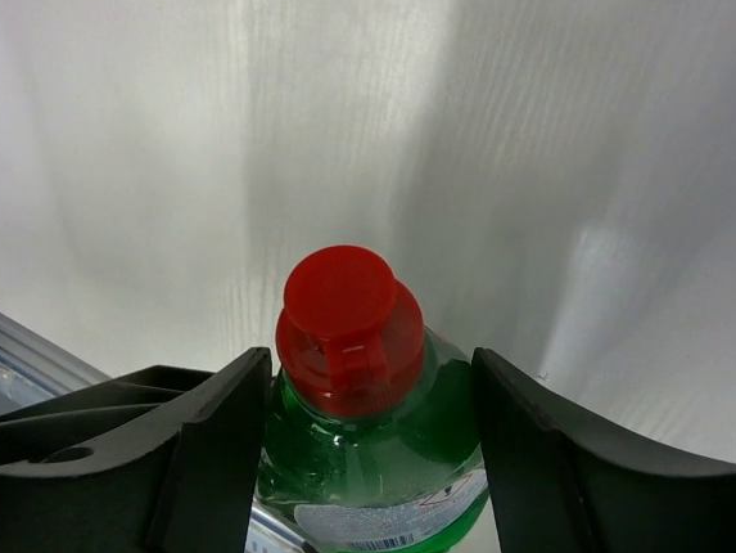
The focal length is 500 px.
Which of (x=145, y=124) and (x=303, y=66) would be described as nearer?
(x=303, y=66)

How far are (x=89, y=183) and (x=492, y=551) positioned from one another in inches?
12.55

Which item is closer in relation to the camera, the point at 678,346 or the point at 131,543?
the point at 131,543

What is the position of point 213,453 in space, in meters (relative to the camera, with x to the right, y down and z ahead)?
(-0.030, 0.035, 0.097)

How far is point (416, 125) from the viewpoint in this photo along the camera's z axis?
0.185 meters

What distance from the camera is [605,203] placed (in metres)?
0.167

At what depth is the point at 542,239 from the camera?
0.603 feet

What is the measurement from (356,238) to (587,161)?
0.099m

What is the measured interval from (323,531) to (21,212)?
1.076 feet

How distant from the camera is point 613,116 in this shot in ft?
0.507

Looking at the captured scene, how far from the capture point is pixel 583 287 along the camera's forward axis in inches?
7.28

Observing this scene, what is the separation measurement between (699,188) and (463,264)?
0.085 meters

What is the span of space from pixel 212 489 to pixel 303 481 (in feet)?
0.107

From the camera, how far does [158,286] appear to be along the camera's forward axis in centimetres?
31.2

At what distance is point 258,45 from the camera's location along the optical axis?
19.9cm

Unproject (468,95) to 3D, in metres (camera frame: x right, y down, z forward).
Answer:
(0.034, -0.061, 0.172)

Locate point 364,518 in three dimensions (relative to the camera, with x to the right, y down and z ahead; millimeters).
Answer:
(-1, 62, 125)

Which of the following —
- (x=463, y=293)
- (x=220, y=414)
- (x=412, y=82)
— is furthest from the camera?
(x=463, y=293)

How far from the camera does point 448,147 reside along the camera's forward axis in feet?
0.602

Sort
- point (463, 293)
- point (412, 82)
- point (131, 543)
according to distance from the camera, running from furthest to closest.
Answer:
point (463, 293)
point (412, 82)
point (131, 543)

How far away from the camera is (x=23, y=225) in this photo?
0.351 meters

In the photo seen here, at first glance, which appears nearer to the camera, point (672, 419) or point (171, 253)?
point (672, 419)

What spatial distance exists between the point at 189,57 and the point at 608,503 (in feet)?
0.739
